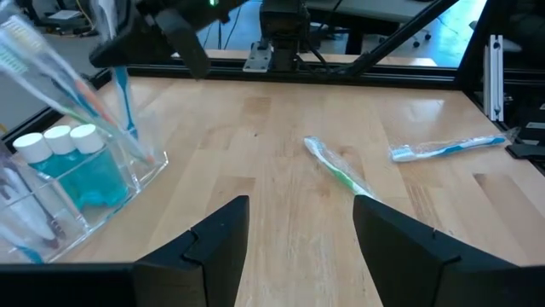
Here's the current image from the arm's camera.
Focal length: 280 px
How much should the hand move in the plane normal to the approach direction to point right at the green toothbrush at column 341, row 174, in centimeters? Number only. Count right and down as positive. 7.3, 8.6
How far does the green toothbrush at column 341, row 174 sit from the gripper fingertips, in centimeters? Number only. 25.2
